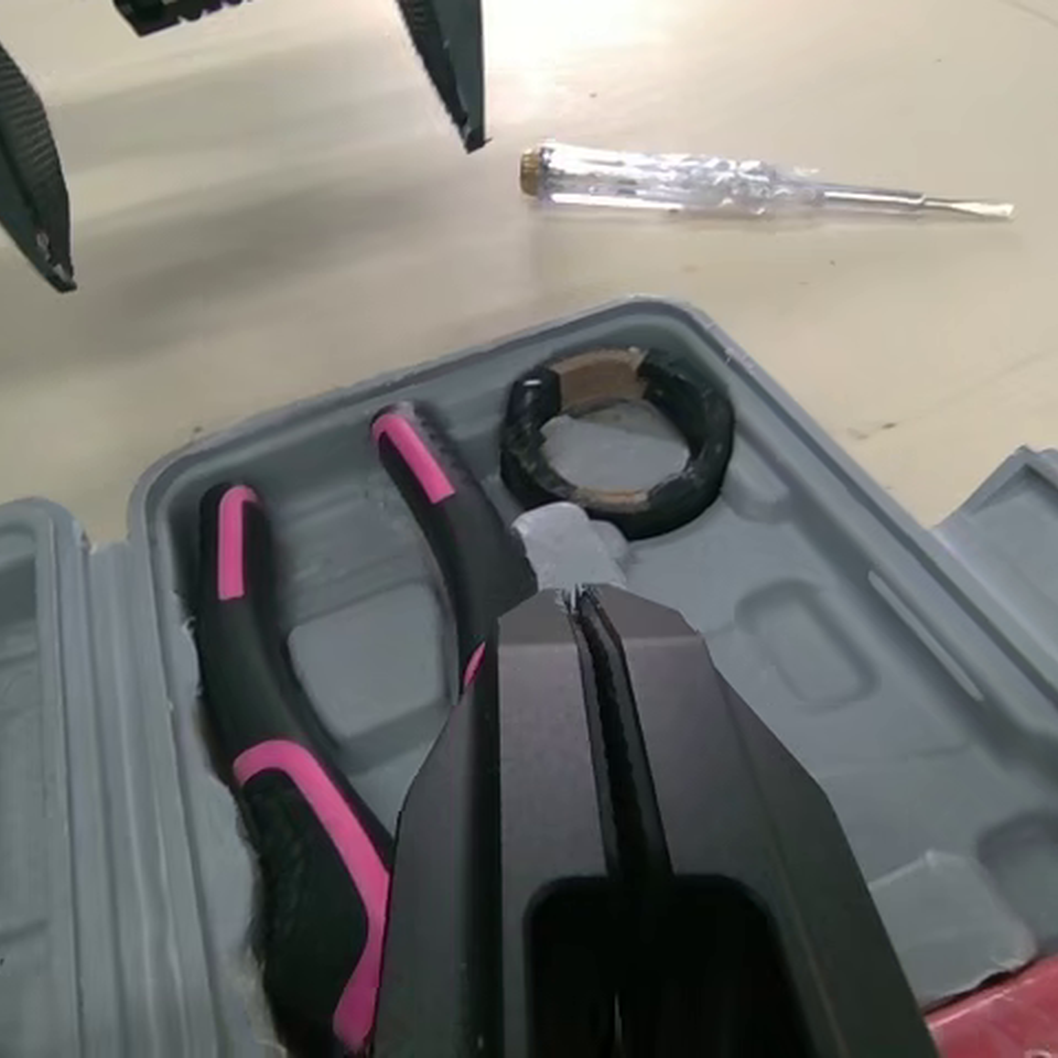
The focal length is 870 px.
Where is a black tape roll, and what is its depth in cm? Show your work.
Location: (589, 380)
Edge pixels: (507, 401), (726, 468)
Size in the image = sqrt((726 - 507)**2 + (468 - 401)**2) = 229 px
Physical size ~ 4.3 cm
Distance from the camera = focal length * physical size / size in the image = 870 * 4.3 / 229 = 16.3 cm
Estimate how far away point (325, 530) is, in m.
0.16
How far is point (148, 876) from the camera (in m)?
0.11
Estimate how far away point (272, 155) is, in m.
0.27
